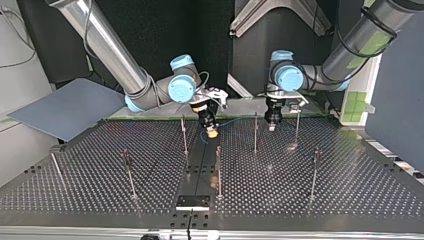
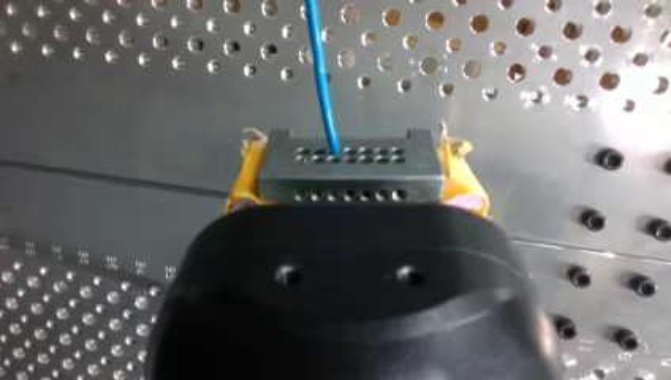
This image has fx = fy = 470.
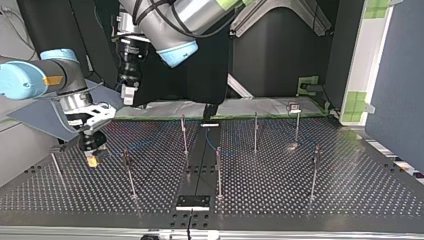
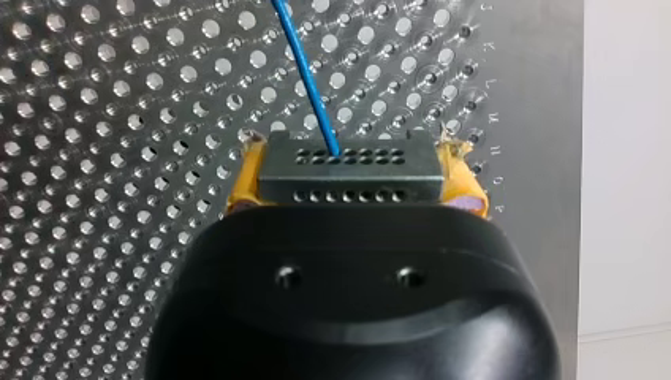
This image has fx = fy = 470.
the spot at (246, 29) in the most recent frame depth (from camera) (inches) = 10.0
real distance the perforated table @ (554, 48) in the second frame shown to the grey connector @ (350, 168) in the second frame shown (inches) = 5.7
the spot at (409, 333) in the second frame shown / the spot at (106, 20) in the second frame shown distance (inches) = 10.0
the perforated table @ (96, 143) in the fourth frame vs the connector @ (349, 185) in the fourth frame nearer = connector
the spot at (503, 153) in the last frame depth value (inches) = 11.2
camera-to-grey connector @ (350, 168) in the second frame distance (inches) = 4.8
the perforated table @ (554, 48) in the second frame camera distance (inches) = 8.4
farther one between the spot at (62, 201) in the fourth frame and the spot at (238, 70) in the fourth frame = spot at (62, 201) in the fourth frame
